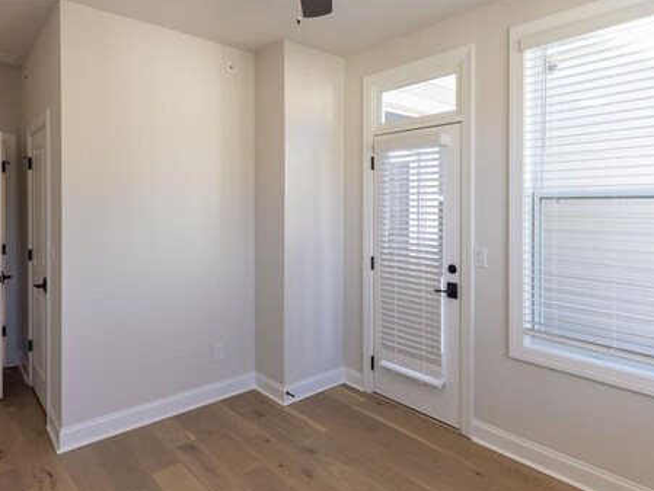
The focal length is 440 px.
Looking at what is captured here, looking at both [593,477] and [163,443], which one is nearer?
[593,477]

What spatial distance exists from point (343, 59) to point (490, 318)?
2.37 meters

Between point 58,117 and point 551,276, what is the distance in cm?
309

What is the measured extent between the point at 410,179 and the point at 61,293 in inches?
96.0

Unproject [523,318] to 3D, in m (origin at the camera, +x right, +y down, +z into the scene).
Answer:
(1.15, 0.42, 2.67)

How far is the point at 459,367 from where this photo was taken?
9.95 feet

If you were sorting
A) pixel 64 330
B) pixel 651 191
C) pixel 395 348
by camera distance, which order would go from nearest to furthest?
pixel 651 191
pixel 64 330
pixel 395 348

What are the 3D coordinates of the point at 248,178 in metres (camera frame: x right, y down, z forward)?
(-0.65, -0.55, 3.59)

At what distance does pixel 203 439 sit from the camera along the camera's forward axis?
2.90m

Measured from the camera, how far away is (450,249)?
3029 millimetres

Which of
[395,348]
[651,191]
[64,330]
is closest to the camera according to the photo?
[651,191]

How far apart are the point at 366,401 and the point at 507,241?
165cm

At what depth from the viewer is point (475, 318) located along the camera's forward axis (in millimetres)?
2920

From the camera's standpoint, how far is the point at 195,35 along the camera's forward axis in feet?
10.4

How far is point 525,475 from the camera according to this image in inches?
101

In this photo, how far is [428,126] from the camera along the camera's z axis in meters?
3.10

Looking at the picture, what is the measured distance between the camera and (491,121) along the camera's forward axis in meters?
2.76

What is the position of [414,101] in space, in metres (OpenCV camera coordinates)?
(0.64, -1.08, 3.27)

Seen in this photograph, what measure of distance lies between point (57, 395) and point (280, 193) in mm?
1995

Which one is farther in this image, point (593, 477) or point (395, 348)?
point (395, 348)

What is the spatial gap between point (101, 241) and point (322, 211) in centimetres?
165

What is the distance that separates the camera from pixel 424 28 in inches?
121
